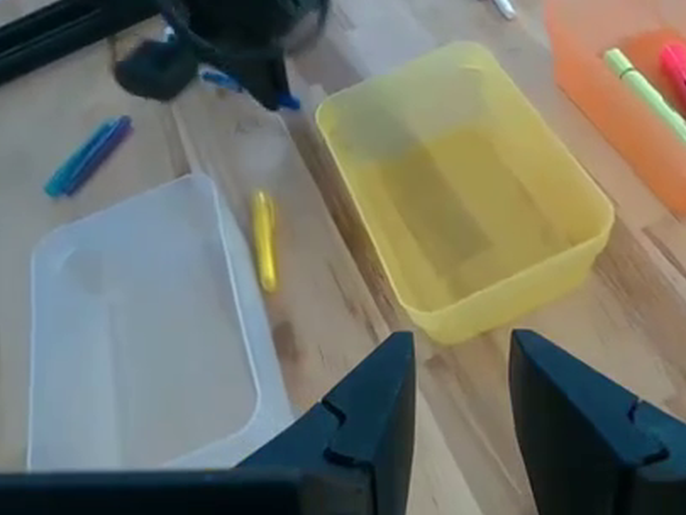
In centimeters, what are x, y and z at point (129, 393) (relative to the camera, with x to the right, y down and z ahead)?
(-13.9, 9.0, 38.3)

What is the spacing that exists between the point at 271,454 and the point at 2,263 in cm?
50.2

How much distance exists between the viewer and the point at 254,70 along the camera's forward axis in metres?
0.415

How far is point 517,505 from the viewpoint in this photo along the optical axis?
10.99 inches

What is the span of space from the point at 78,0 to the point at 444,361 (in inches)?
21.68

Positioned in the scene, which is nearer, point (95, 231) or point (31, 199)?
point (95, 231)

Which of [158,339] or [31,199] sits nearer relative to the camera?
[158,339]

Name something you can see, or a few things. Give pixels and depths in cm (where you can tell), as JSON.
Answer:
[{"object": "blue marker", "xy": [217, 78]}, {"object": "yellow marker", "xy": [265, 236], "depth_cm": 41.4}]

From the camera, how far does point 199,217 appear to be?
1.343ft

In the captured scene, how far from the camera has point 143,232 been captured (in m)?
0.407

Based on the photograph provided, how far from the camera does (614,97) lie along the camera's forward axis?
13.27 inches

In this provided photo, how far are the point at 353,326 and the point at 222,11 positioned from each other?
8.56 inches

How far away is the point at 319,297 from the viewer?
0.382m

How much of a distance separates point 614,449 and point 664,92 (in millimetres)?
415

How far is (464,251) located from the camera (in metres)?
0.366

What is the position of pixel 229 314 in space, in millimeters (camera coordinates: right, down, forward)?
(-77, 39, 394)

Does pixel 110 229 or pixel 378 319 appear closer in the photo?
pixel 378 319

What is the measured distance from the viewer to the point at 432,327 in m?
0.295
